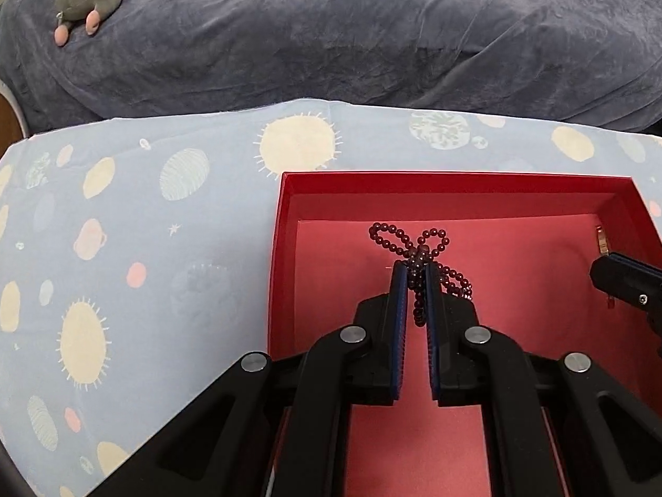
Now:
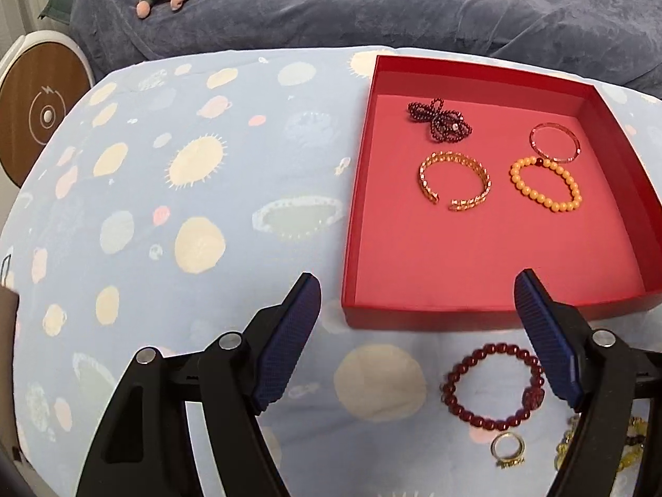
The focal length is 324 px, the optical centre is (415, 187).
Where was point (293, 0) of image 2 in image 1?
[217, 11]
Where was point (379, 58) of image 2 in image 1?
[288, 175]
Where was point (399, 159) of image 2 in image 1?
hidden
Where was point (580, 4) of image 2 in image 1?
[564, 1]
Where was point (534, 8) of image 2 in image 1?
[511, 7]
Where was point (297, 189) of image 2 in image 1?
hidden
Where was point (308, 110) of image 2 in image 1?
[198, 258]
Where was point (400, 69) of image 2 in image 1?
[328, 188]
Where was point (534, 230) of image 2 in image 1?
hidden
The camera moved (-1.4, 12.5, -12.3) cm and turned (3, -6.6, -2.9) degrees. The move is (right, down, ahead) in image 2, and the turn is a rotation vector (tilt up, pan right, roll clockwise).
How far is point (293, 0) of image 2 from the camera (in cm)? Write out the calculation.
Match in image 1: (217, 11)
Lens distortion: too large to triangulate
Estimated depth ≈ 67.5 cm
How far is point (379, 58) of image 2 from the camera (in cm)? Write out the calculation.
Match in image 1: (288, 175)
Lens distortion: too large to triangulate
Estimated depth ≈ 29.5 cm
